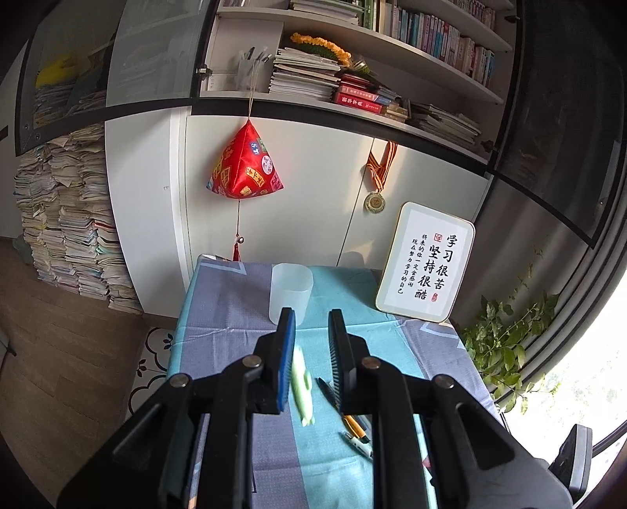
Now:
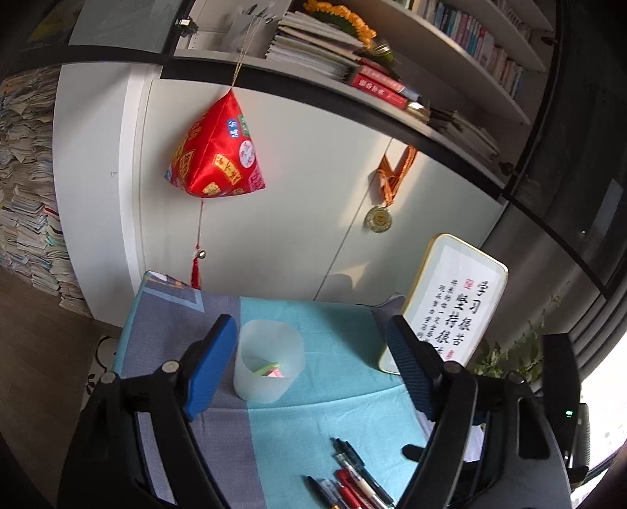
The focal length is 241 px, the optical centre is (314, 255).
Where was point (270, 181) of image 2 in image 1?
[286, 183]
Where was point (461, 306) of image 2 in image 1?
[435, 255]
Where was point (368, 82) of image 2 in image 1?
[348, 98]
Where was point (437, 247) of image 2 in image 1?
[404, 211]
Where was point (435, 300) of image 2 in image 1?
[411, 251]
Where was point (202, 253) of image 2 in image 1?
[241, 239]
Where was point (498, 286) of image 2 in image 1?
[467, 239]
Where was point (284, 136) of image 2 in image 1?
[292, 148]
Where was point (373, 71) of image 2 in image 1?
[350, 89]
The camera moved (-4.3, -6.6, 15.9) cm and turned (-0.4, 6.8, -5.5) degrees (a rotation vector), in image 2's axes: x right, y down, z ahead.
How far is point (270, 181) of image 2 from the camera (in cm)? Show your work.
Same point in image 1: (286, 183)
Lens distortion: small
Without the rotation = (286, 183) rotated by (0.4, -6.8, 5.5) degrees = (264, 176)
Parallax in x = 264 − 270 = -6 px, too small to triangulate
Estimated depth ≈ 48.1 cm
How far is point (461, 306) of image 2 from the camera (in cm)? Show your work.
Same point in image 1: (435, 255)
Lens distortion: too large to triangulate
Estimated depth ≈ 34.0 cm
